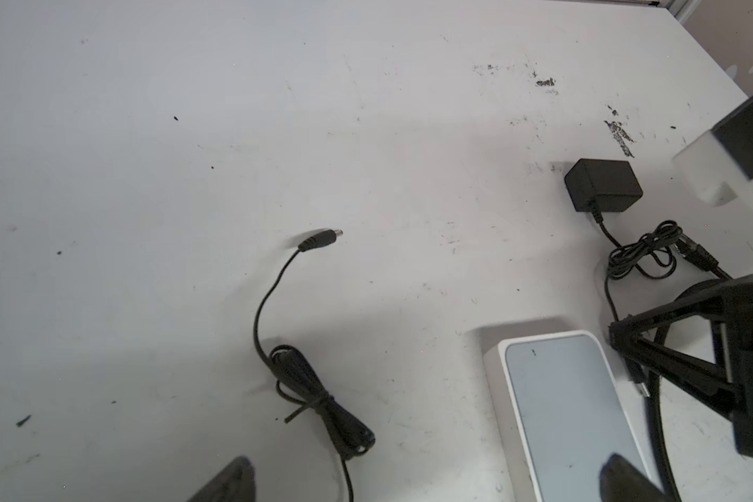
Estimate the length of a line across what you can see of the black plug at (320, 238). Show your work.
True span ≈ 2.7 cm
Edges: (297, 245), (341, 233)
Span in pixels = √((341 − 297)² + (245 − 233)²) = 46 px
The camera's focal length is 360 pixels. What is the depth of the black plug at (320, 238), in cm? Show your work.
Depth = focal length × true span ÷ span in pixels = 360 × 2.7 ÷ 46 = 21.1 cm
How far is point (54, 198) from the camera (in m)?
0.195
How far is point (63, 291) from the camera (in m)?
0.176
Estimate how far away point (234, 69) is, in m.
0.271
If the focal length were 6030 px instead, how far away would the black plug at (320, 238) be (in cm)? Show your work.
Depth = focal length × true span ÷ span in pixels = 6030 × 2.7 ÷ 46 = 353.9 cm
